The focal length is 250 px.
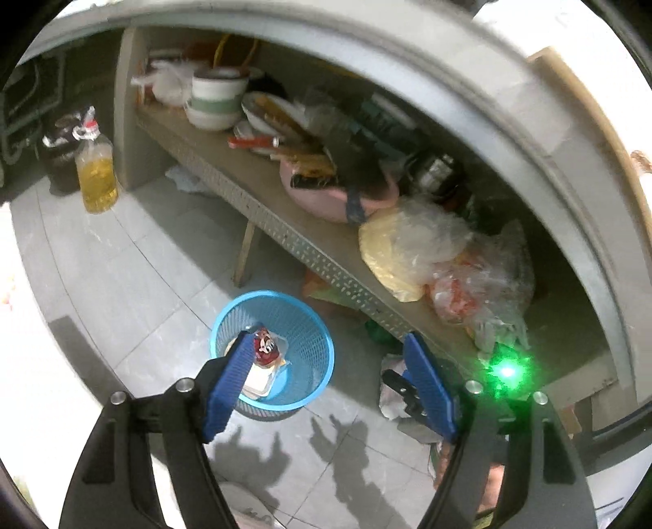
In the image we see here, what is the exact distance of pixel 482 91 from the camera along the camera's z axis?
13.8cm

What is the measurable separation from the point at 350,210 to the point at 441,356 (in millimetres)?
340

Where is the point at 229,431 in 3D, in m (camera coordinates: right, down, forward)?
(-0.244, 0.396, 0.507)

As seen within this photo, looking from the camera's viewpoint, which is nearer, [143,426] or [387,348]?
[143,426]

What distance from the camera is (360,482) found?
53.9cm

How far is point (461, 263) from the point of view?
42.0 cm

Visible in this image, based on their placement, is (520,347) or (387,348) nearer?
(520,347)

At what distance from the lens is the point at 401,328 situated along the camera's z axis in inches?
18.37

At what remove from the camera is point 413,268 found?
1.436 feet

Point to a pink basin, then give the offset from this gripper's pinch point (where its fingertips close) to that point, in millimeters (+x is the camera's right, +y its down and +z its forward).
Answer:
(322,200), offset (-7, -167, 304)

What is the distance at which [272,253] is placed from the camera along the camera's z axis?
0.873 metres

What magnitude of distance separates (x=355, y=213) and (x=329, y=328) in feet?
1.694

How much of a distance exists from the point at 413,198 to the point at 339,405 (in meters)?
0.590

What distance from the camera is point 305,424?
0.596m

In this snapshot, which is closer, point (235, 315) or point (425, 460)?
point (235, 315)

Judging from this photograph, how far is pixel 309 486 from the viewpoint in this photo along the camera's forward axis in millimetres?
491

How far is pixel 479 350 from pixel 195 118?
0.905 metres

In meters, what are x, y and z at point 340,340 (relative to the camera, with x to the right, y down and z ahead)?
(0.046, 0.216, 0.791)

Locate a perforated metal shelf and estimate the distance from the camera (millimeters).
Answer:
(286, 232), 470 millimeters
